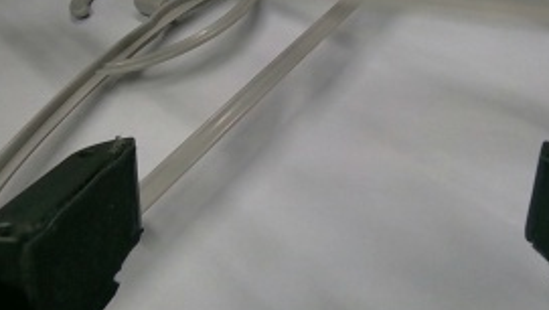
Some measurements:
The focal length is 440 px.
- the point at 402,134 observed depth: 0.195 meters.
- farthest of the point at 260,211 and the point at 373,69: The point at 373,69.
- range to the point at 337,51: 0.237 meters.
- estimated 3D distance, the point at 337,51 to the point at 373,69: 0.025 meters.
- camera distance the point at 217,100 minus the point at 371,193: 0.044 meters.
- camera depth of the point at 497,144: 0.186 meters.
